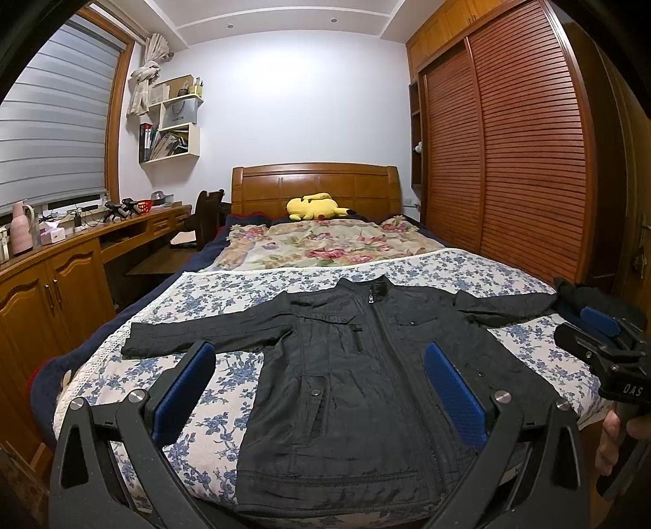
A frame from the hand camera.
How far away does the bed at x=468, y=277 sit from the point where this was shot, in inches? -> 31.2 inches.
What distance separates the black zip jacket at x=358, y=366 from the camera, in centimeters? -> 42.9 centimeters.
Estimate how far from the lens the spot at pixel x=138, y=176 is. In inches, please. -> 63.6 inches.
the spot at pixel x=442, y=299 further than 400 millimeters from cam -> Yes.
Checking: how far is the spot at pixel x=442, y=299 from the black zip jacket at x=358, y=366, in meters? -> 0.392 meters.
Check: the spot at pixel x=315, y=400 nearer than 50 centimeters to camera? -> Yes.
